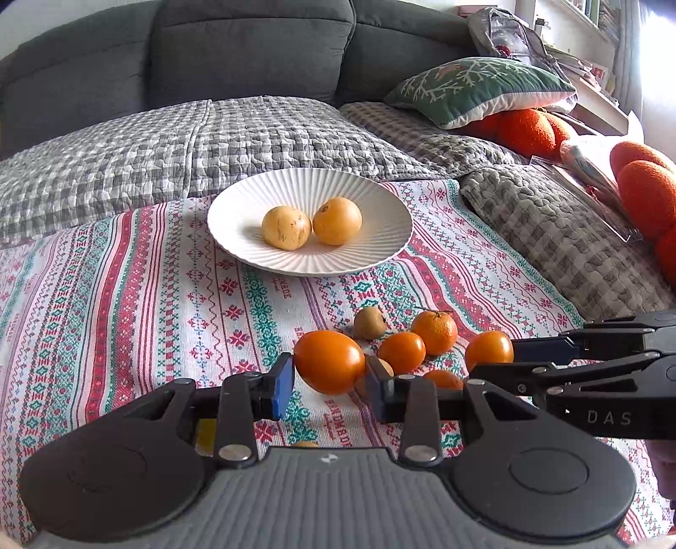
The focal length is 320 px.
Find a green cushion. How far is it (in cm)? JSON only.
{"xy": [461, 92], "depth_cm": 48.4}
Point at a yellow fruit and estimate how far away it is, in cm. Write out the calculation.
Position in the image: (336, 221)
Edges: (317, 237), (356, 206)
Size in the image = sqrt((356 - 317)**2 + (237 - 206)**2) = 50 px
Actual size ~ 5.2 cm
Depth = focal length * actual size / size in the image = 320 * 5.2 / 50 = 33.3 cm
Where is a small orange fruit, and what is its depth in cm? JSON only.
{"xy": [402, 349], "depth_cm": 21.4}
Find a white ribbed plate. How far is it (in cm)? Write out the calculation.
Position in the image: (238, 210)
Edges: (207, 222), (412, 222)
Size in the image = 412 - 207 = 205 px
Actual size ~ 20.5 cm
Depth = focal length * actual size / size in the image = 320 * 20.5 / 205 = 32.0 cm
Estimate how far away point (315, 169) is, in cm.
38.9
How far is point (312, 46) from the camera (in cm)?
68.4
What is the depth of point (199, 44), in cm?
61.0
